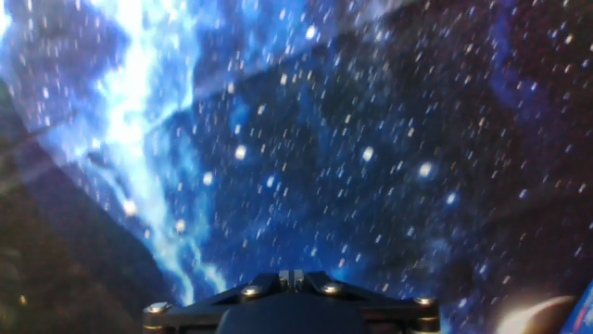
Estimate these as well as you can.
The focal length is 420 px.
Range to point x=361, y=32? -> 33.5 centimetres
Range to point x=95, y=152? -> 36.2 centimetres
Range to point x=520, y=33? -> 33.7 centimetres
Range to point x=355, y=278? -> 40.1 centimetres
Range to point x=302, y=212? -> 38.2 centimetres
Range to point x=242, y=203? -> 37.9 centimetres
